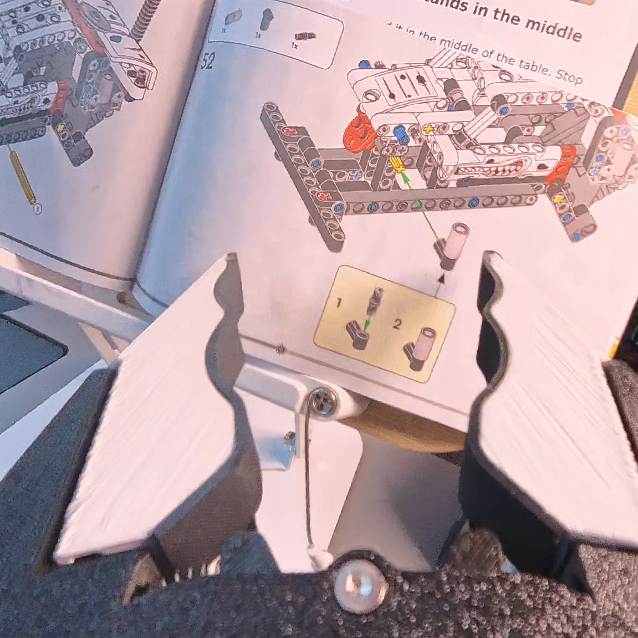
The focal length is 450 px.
### Nearer to camera: the open instruction booklet @ column 235, row 124, or the point at column 486, row 398?
The point at column 486, row 398

### Camera distance of the point at column 580, row 388? Round it.
Approx. 8 cm

### Looking at this photo, what's the depth of the point at column 300, row 55? Round it.
Approx. 16 cm

### Figure out whether the point at column 248, row 537 or the point at column 528, row 121 is nearer the camera.
The point at column 248, row 537

### Looking at this photo, what's the depth of the point at column 105, row 225? Round it.
Approx. 19 cm

